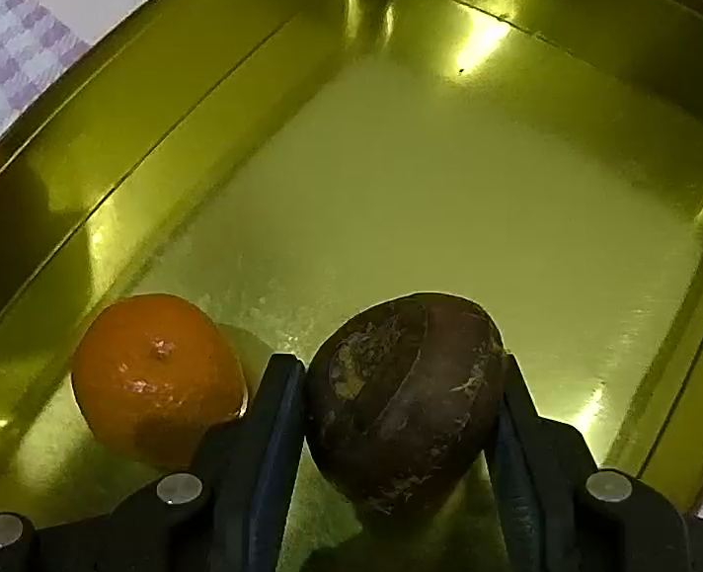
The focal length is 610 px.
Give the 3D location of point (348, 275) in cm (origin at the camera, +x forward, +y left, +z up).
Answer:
(16.7, 0.1, 0.3)

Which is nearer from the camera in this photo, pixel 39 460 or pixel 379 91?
pixel 39 460

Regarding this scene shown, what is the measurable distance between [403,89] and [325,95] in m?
0.03

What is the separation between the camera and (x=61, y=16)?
227 millimetres

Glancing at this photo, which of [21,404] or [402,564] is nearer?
[402,564]

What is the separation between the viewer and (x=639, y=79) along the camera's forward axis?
0.18m

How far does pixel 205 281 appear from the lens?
170 mm

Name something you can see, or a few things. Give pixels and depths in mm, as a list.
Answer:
- orange (158,387): 126 mm

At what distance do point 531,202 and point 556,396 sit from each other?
0.189 feet

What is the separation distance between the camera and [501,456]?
95mm

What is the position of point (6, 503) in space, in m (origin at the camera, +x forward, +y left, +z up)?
(0.147, 0.099, -0.065)

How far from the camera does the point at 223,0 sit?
0.571 feet

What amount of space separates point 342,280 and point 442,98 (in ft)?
0.23

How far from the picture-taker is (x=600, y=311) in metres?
0.15

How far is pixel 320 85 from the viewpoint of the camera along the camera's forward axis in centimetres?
19.5

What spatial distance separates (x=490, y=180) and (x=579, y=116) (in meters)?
0.04

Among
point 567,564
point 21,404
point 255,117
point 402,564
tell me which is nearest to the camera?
point 567,564

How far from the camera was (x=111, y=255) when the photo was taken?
0.18m
